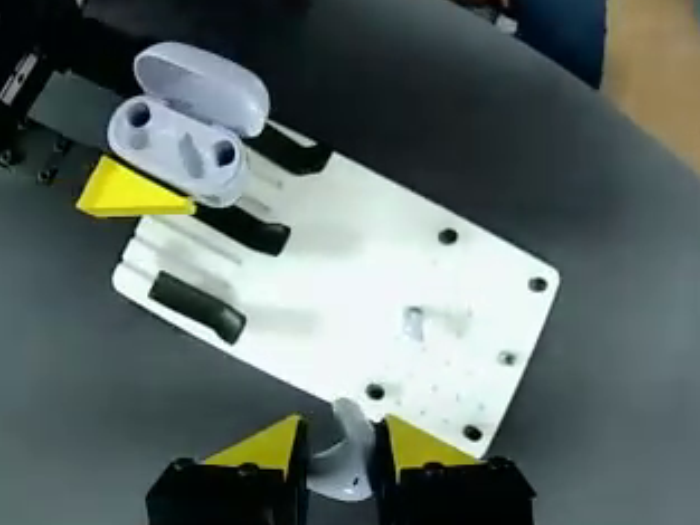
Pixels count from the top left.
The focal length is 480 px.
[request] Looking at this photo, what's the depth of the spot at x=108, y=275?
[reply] Depth: 12.3 in.
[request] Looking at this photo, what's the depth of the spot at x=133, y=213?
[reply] Depth: 6.0 in.
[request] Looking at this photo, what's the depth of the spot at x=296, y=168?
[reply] Depth: 12.3 in.
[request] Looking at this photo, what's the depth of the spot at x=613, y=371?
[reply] Depth: 13.9 in.
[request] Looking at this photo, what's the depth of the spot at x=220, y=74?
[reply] Depth: 5.1 in.
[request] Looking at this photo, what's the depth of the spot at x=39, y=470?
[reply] Depth: 11.3 in.
